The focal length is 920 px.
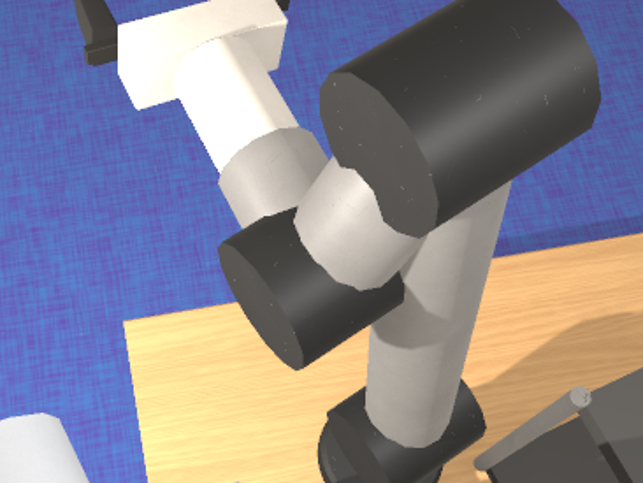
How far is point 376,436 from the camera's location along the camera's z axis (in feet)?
2.08

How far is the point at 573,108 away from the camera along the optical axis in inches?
14.96

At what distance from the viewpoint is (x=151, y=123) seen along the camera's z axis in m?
1.59

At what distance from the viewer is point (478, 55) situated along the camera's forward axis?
363mm

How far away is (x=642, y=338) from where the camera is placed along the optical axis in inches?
34.11

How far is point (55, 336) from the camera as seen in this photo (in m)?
1.42

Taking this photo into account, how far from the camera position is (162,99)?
0.55 metres
